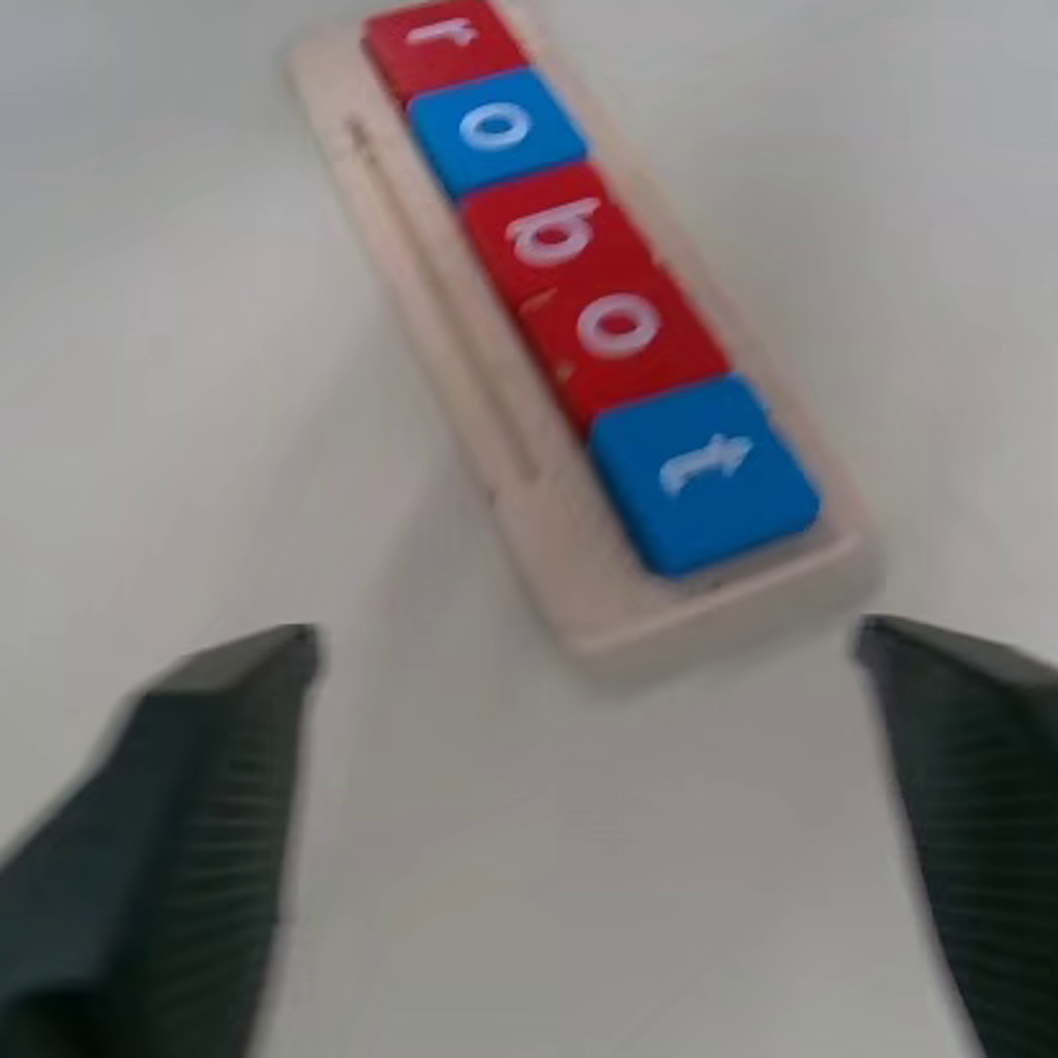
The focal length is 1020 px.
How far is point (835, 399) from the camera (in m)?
0.181
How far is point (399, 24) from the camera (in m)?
0.230
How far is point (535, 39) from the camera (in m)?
0.230
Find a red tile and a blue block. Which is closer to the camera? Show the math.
Red tile: pixel (435, 44), depth ≈ 22.6 cm
Blue block: pixel (692, 458), depth ≈ 16.9 cm
Comparison: 16.9 < 22.6
Answer: blue block
